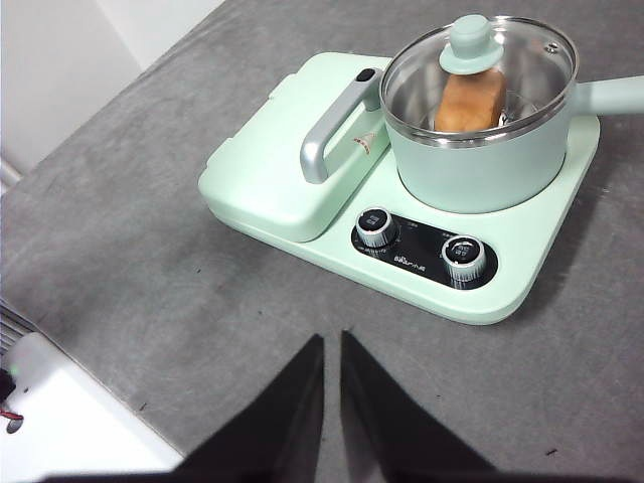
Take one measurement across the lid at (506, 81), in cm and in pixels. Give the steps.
Physical span ≈ 15.0 cm
Edge pixels: (382, 81), (574, 81)
Span in pixels = 574 − 382 = 192 px
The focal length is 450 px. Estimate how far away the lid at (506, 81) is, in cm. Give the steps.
Depth = focal length × physical span / span in pixels = 450 × 15.0 / 192 = 35.2 cm
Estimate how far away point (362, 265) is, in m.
0.406
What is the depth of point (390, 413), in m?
0.081
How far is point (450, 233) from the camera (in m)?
0.397
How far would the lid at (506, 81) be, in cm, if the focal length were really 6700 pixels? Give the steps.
Depth = focal length × physical span / span in pixels = 6700 × 15.0 / 192 = 523.4 cm
